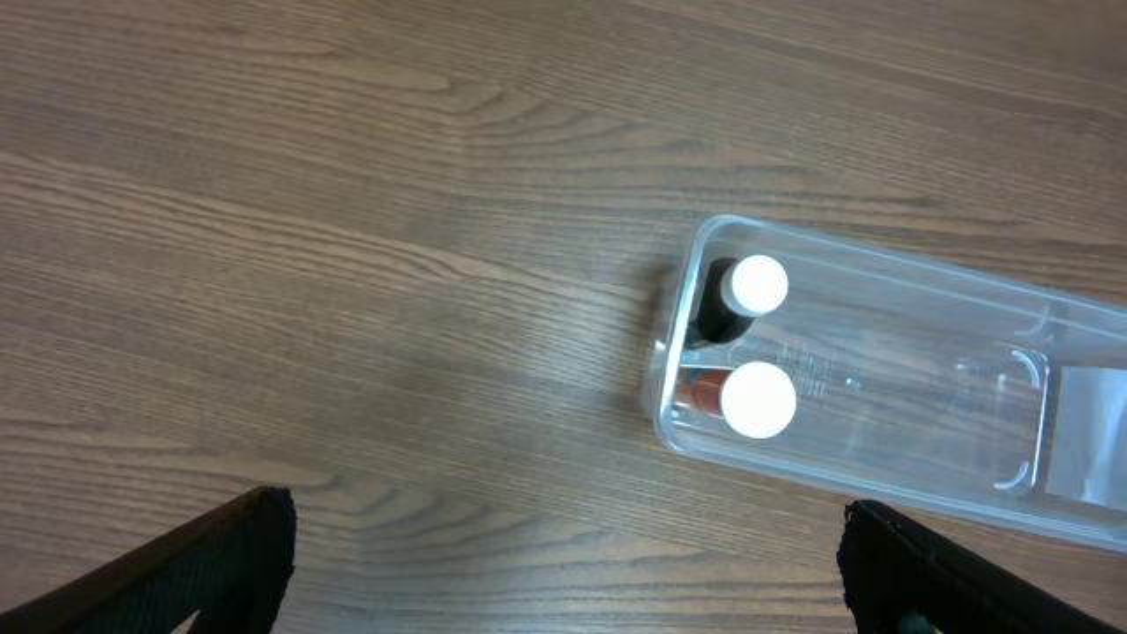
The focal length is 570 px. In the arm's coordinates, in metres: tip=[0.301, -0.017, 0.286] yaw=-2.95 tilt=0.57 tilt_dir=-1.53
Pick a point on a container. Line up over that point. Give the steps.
Container: at (953, 363)
Going straight down, the gripper lands at: (521, 414)
Offset right in the image ≈ 0.313 m
Offset up in the image ≈ 0.038 m
Image right, in the arm's axes = (cos(yaw), sin(yaw)) = (cos(-2.95), sin(-2.95)) = (-0.982, -0.190)
Image up, in the arm's axes = (-sin(yaw), cos(yaw)) = (0.190, -0.982)
Move = offset right × image right + offset up × image up = 0.313 × (-0.982, -0.190) + 0.038 × (0.190, -0.982) = (-0.300, -0.097) m
New position = tip + move = (0.301, -0.017) + (-0.300, -0.097) = (0.001, -0.114) m
Distance to move = √((-0.300)² + (-0.097)²) = 0.315 m
Lined up before moving (within 0.02 m)? 0.315 ≥ 0.02, so no
